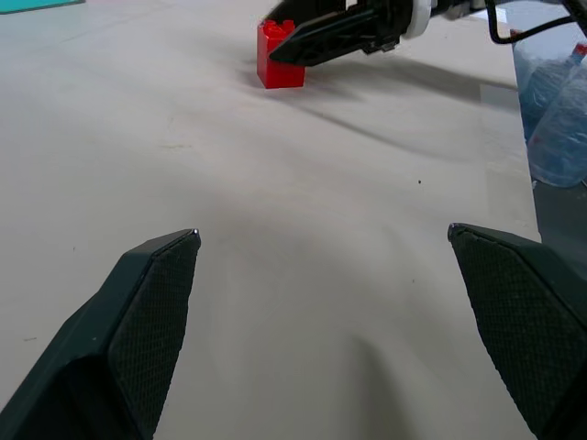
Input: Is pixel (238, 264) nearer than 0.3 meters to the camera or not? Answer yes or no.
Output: yes
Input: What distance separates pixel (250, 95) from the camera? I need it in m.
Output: The depth is 0.259 meters.
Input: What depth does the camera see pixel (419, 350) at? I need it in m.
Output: 0.121 meters, roughly.
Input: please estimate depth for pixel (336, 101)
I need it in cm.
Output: Close to 26.2 centimeters.
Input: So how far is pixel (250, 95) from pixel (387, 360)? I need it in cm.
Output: Around 20.5 centimeters, point to point.
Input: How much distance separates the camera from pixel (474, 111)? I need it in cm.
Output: 27.7 centimeters from the camera.
